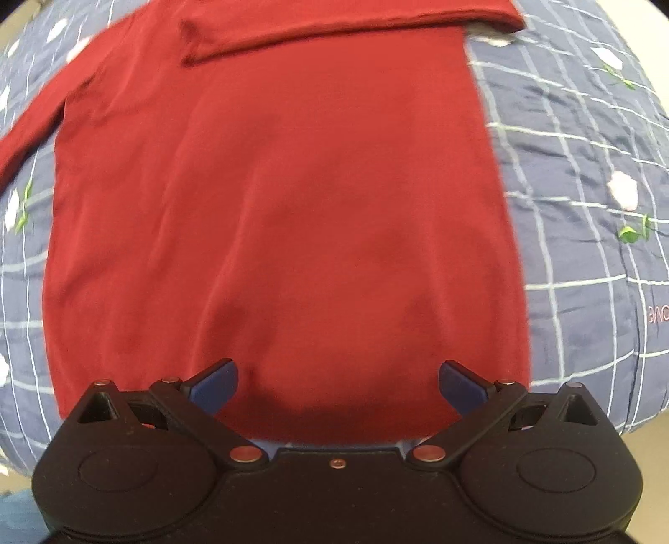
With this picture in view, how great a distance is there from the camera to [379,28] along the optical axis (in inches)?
8.05

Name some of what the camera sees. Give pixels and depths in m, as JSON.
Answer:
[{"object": "blue checked floral quilt", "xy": [586, 176], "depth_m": 0.199}]

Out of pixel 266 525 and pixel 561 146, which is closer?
pixel 266 525

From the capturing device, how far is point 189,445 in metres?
0.06

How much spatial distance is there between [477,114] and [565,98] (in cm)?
13.0

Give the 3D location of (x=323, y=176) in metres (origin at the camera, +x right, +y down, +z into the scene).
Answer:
(-0.009, -0.069, 0.187)

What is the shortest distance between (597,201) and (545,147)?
6.8cm

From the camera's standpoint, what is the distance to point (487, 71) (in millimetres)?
203

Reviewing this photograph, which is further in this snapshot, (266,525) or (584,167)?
(584,167)

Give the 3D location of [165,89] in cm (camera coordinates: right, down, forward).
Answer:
(-15.3, -17.5, 20.3)

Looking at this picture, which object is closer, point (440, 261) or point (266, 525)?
point (266, 525)

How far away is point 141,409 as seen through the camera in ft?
0.24

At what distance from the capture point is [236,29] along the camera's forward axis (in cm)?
19.9

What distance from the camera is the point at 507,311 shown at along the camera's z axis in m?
0.18

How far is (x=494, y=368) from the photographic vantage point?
17.2 cm

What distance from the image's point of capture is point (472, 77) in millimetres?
200

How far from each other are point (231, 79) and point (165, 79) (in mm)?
73

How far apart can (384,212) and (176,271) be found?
14.1 cm
